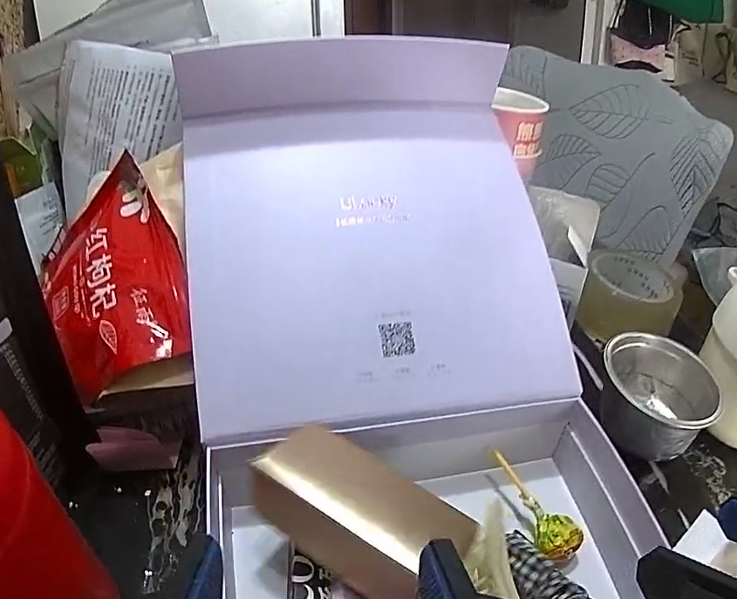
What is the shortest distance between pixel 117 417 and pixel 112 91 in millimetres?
264

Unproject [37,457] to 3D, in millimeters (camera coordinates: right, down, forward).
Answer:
(-182, 80, 243)

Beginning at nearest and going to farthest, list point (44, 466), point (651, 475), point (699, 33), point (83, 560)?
point (83, 560) < point (44, 466) < point (651, 475) < point (699, 33)

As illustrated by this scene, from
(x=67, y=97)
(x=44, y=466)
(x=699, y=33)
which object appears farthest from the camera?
(x=699, y=33)

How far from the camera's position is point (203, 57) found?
30.2 cm

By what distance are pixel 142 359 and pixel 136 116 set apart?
0.711ft

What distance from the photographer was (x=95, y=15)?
0.377 m

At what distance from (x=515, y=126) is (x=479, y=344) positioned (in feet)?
0.713

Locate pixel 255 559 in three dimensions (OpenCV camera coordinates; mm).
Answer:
(-60, 138, 258)

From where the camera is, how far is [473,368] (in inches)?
11.56

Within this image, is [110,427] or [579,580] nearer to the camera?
[579,580]

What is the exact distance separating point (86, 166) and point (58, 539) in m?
0.332

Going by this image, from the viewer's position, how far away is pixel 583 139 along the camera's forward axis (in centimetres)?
69.4

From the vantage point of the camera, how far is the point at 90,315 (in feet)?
0.937

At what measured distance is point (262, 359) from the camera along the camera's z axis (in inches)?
10.91

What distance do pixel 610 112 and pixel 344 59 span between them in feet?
1.615

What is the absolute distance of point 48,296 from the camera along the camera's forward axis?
1.034ft

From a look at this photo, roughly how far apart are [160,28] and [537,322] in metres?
0.381

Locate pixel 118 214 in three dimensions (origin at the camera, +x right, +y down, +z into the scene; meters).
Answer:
(-0.155, -0.060, 0.311)

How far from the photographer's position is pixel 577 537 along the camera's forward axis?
254 millimetres

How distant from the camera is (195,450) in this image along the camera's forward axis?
32.5cm

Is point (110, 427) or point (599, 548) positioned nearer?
point (599, 548)

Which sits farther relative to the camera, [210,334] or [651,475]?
[651,475]
